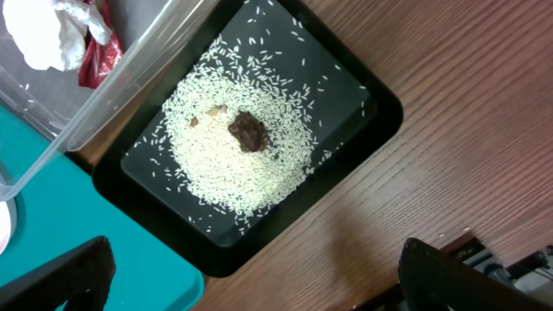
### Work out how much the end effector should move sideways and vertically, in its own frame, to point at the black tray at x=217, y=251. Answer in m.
0.047 left, 0.200 down

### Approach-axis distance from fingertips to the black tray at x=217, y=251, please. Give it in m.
0.205

